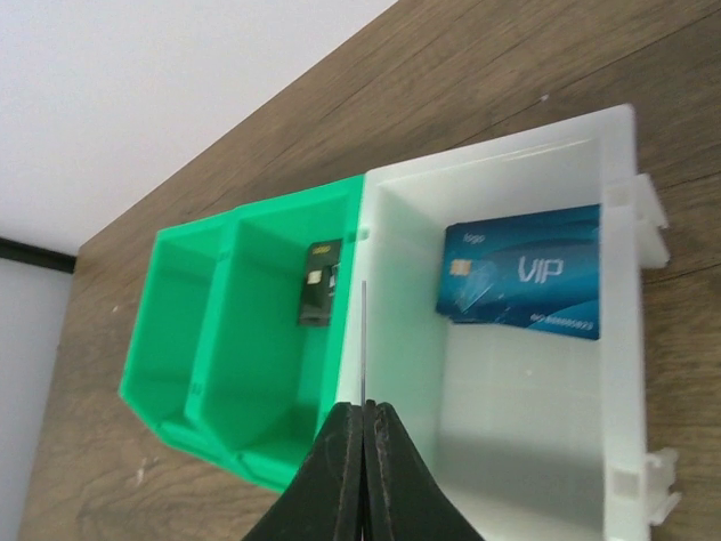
### How much further away from here is pixel 466,65 than pixel 656,360?
(A) 12 centimeters
(B) 7 centimeters
A

### What's the camera's distance to pixel 621,174?
(A) 15 centimeters
(B) 8 centimeters
(C) 27 centimeters
(D) 5 centimeters
A

### Which object has the greater depth, pixel 578,426 or pixel 314,58?
(A) pixel 314,58
(B) pixel 578,426
A

